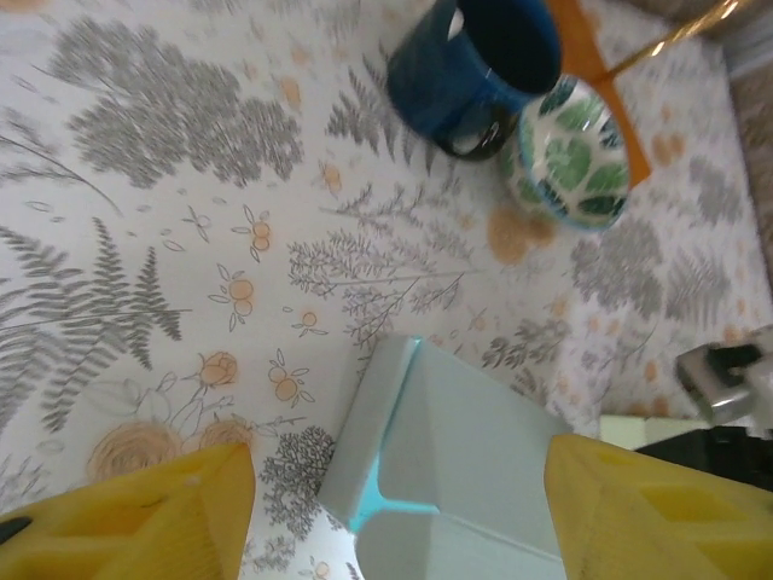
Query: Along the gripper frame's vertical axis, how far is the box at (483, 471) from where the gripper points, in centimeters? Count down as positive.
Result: 10.3
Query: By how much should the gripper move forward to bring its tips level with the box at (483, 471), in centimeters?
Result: 9.4
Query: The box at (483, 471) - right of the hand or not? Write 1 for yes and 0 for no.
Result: 1
